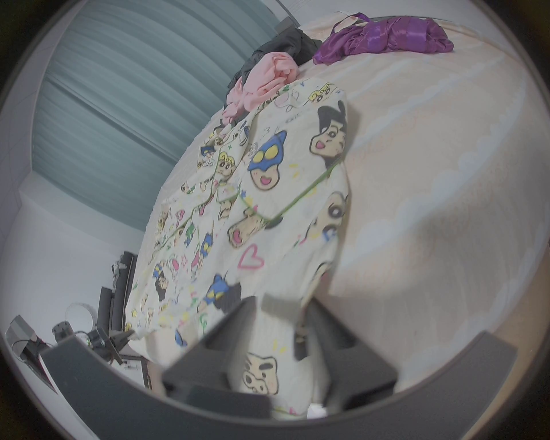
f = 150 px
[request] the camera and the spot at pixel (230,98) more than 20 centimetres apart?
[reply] Yep
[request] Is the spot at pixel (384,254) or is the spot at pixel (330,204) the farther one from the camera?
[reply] The spot at pixel (330,204)
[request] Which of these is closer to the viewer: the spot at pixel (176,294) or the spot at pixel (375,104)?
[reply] The spot at pixel (375,104)
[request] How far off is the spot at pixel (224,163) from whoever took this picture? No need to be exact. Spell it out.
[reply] Twenty-four centimetres
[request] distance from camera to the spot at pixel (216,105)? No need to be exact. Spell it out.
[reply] One hundred sixteen centimetres
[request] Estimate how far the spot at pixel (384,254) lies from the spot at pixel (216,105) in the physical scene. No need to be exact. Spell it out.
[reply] One hundred sixty-eight centimetres
